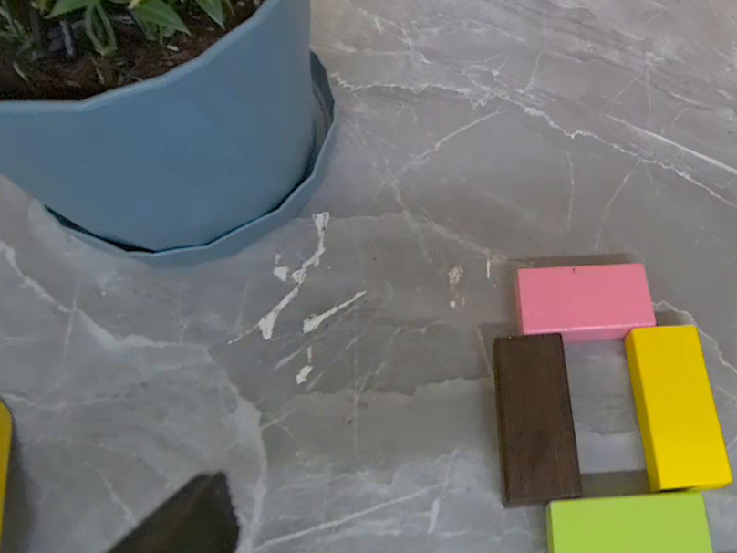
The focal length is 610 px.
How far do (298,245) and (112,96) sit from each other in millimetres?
131

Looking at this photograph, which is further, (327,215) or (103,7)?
(327,215)

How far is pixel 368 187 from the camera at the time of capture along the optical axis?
0.31 metres

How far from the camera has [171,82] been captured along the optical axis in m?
0.19

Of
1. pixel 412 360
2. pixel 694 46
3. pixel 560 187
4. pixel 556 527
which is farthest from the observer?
pixel 694 46

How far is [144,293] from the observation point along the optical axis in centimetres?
30.3

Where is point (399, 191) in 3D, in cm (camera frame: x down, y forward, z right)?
(-4.1, 31.1, 1.7)

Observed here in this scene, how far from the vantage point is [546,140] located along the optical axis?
0.31 meters

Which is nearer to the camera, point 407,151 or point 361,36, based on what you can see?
point 407,151

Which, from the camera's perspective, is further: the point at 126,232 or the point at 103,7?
the point at 126,232

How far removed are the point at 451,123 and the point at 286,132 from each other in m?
0.10

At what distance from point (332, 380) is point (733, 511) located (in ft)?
0.56

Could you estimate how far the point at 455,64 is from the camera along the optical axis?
341 millimetres

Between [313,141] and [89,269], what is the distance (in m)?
0.11

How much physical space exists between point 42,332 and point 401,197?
157mm

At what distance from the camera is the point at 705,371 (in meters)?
0.24

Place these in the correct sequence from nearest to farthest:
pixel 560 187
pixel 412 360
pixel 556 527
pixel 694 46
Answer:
pixel 556 527 → pixel 412 360 → pixel 560 187 → pixel 694 46

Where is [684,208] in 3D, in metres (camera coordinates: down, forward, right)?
(-0.031, 0.290, 0.164)

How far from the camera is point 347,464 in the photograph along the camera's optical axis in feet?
0.87

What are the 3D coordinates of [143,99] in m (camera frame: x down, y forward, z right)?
(-0.048, 0.187, -0.061)

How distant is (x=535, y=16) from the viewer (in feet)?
1.16

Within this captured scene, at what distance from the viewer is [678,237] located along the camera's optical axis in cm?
28.5

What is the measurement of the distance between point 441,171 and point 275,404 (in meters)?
0.13
